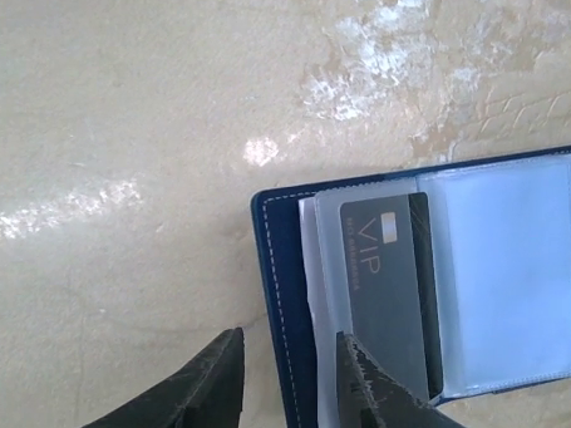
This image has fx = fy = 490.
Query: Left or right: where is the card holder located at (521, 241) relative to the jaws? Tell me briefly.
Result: Right, I think.
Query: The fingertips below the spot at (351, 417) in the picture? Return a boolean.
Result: False.
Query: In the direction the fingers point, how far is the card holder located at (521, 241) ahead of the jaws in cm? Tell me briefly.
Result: 5.9 centimeters.
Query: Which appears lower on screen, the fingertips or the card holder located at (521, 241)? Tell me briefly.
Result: In the picture, the fingertips appear lower than the card holder located at (521, 241).
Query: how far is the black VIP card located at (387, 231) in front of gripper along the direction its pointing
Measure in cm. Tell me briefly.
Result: 4.6 centimeters forward.
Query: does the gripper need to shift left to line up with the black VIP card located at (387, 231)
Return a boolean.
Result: False
